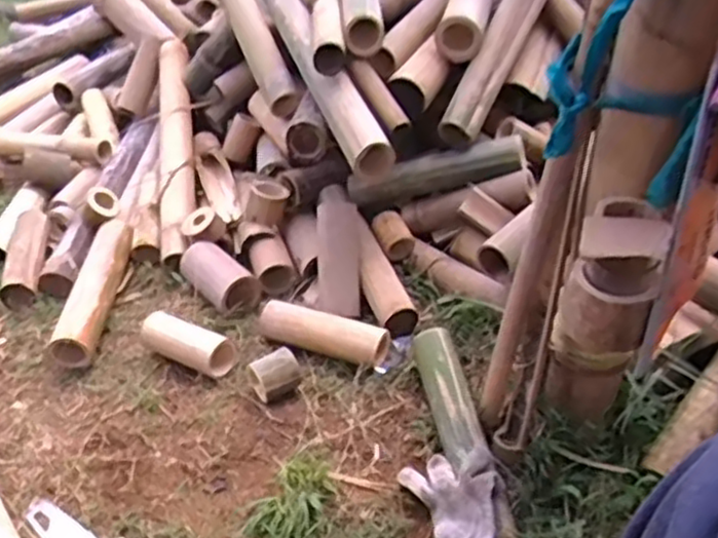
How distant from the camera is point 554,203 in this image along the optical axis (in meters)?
0.771

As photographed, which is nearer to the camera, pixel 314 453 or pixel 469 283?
pixel 314 453

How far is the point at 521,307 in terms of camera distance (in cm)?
87.5

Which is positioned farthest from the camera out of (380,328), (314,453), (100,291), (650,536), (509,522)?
(100,291)

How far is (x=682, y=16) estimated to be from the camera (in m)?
0.588

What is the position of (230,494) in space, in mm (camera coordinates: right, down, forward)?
(-168, 295, 918)

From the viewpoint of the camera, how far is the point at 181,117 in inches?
56.61

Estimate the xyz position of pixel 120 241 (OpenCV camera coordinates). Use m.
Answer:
(-0.427, -0.048, 1.287)

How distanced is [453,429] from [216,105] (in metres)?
0.928

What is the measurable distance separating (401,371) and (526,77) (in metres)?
0.578

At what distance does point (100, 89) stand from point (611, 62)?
138.9 cm

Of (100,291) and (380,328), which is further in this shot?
(100,291)

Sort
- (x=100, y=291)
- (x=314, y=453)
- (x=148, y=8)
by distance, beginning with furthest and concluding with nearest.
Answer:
(x=148, y=8) → (x=100, y=291) → (x=314, y=453)

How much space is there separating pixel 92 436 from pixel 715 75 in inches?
33.34

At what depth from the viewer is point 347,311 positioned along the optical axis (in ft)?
3.724

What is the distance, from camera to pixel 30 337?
1.179m

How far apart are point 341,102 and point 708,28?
2.014 ft

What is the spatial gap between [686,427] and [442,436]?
0.325m

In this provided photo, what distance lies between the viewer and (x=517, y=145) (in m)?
1.177

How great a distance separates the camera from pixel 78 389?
3.495 feet

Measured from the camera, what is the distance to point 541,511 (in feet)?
2.949

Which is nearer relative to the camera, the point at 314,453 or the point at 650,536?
the point at 650,536

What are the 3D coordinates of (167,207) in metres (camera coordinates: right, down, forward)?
(-0.351, -0.110, 1.327)
